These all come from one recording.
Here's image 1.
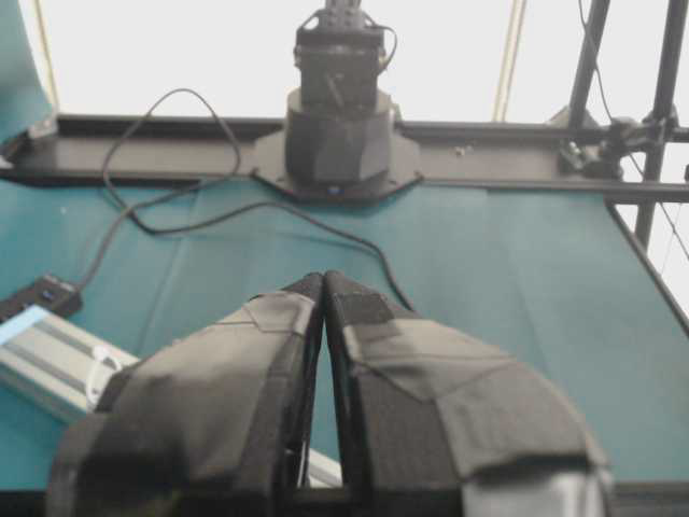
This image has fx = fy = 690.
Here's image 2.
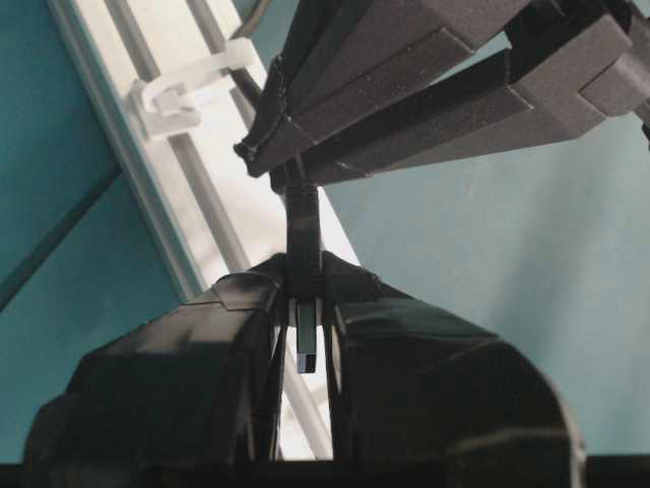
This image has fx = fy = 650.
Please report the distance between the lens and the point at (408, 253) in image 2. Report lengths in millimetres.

271 mm.

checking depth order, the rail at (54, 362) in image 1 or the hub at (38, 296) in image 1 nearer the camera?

The rail.

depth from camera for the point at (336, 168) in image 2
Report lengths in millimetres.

147 mm.

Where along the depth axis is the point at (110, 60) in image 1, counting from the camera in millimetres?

1350 mm.

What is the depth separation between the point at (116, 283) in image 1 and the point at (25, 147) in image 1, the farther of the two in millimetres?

233 mm.

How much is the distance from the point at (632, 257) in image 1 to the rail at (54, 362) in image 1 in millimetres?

538 mm.

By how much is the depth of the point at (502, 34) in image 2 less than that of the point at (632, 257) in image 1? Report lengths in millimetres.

353 mm.

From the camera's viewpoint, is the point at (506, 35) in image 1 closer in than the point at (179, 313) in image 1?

No.

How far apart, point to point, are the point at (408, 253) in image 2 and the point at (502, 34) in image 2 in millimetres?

136 mm.

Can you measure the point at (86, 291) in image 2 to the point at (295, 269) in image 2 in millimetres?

97 mm.

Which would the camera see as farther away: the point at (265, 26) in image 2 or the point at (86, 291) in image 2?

The point at (265, 26) in image 2.

